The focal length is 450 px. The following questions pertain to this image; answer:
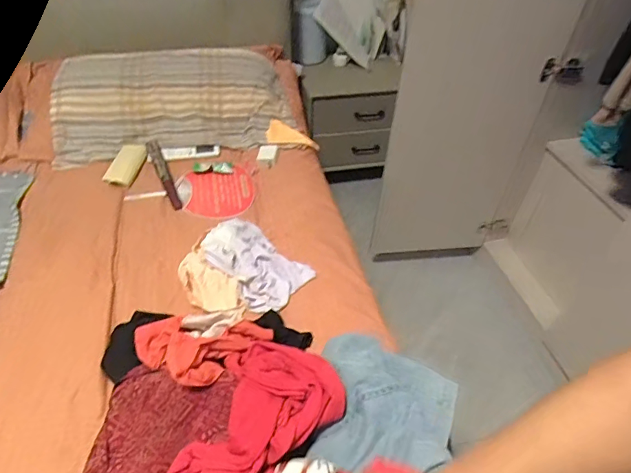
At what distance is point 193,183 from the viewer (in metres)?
1.201

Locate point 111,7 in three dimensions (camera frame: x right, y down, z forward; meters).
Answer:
(-0.808, -0.907, 1.784)

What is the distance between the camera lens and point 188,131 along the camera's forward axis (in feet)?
4.356

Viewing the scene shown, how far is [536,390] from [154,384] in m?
1.242

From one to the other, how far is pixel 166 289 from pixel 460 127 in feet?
3.375

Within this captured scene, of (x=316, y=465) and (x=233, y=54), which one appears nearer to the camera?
(x=316, y=465)

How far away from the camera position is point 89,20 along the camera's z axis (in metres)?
1.808

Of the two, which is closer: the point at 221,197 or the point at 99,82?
the point at 221,197

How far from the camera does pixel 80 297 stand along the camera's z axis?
0.919m

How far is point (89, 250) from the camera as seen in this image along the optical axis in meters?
1.017

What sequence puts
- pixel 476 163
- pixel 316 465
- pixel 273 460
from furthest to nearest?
pixel 476 163 > pixel 273 460 > pixel 316 465

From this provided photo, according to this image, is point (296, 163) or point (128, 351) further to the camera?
point (296, 163)

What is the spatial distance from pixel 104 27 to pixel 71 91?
2.151 ft

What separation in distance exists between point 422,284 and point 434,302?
0.261 ft

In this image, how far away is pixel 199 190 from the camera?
1180mm

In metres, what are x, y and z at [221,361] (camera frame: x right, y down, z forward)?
(-0.151, 0.201, 0.721)

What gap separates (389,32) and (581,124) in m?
0.925

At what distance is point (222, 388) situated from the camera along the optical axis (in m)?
0.659

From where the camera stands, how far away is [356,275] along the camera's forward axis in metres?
0.991

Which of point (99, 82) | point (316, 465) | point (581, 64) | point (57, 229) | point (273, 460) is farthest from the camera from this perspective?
point (99, 82)

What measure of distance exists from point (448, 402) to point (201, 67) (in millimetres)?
1202

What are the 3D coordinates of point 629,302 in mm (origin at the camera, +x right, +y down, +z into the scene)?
(852, 178, 1223)

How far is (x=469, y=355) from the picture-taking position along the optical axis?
1.509 meters
